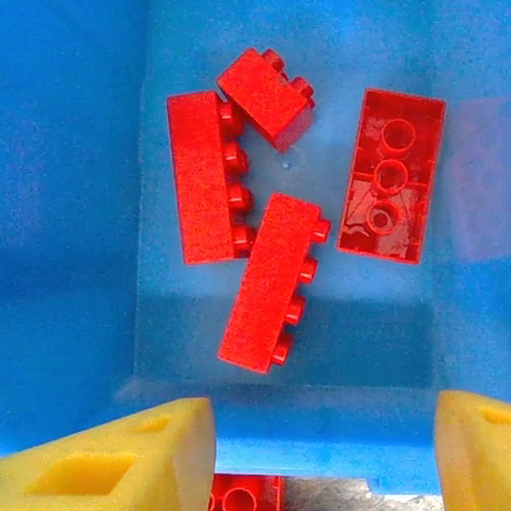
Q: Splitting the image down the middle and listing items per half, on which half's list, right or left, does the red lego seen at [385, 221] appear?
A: right
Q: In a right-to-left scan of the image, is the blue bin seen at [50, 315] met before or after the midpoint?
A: after
